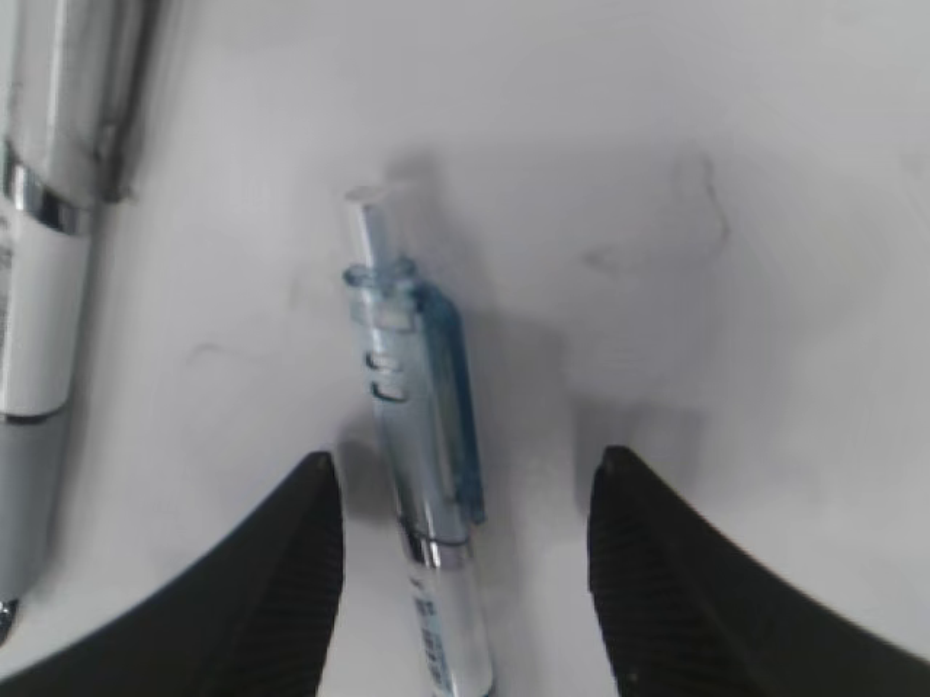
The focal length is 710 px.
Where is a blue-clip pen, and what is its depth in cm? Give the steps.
Pixel: (423, 481)
Opposite edges: (384, 451), (474, 432)
Span in pixels = √((474 − 384)² + (451 − 432)²) = 92 px
True span ≈ 1.5 cm
Distance = focal length × true span / span in pixels = 710 × 1.5 / 92 = 11.6 cm
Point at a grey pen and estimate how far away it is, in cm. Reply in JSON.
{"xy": [44, 291], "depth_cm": 10.0}
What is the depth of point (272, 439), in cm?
11.8
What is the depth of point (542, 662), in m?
0.137
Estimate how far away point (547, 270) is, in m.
0.105
